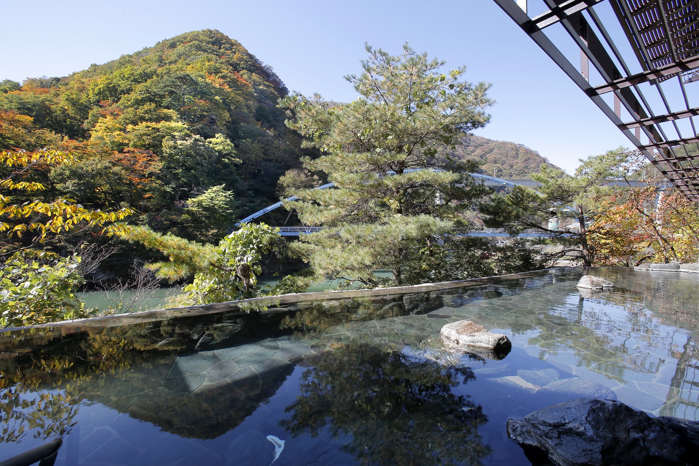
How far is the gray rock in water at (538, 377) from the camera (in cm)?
209.8
